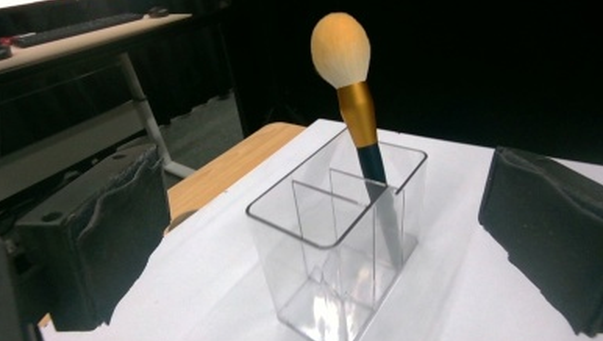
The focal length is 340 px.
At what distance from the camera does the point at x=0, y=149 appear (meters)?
1.441 m or so.
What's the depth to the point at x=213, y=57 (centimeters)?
Looks like 243.6 cm.
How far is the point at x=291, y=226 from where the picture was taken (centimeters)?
Around 22.4 cm.
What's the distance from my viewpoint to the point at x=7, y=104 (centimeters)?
Close to 143.3 cm.
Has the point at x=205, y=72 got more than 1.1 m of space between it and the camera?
yes
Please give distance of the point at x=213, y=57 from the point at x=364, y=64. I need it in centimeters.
approx 241.4 cm
